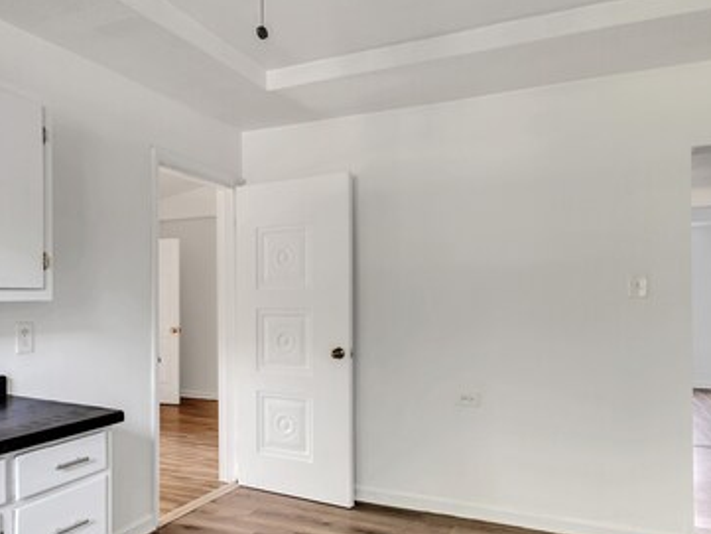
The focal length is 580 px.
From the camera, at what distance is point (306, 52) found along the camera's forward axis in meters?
2.98

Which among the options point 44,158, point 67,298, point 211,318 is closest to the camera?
point 44,158

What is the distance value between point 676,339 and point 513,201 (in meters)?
1.04

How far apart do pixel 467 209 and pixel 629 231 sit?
801 millimetres

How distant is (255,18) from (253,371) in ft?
6.93

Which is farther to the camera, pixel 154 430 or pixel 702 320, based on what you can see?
pixel 702 320

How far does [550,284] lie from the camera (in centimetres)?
333

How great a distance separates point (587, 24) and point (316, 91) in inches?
52.0

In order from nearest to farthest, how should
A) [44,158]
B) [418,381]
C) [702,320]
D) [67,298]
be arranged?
[44,158], [67,298], [418,381], [702,320]

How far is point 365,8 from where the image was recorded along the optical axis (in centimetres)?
259

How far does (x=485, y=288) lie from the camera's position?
11.2ft

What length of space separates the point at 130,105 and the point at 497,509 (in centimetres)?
295

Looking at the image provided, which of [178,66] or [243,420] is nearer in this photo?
[178,66]

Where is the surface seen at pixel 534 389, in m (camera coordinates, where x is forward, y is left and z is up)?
(3.34, -0.94, -0.67)

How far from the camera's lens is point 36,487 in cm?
164

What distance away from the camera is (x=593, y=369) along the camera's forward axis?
3.25 meters

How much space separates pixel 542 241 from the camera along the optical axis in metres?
3.35

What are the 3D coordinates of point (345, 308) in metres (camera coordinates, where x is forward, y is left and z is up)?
(3.49, 0.08, -0.25)

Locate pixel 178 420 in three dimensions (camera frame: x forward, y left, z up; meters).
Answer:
(5.60, 1.79, -1.54)

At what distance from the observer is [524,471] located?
10.9 ft

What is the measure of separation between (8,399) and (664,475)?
3097 millimetres

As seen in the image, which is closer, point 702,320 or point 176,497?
point 176,497

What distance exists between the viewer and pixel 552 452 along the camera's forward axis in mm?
3299
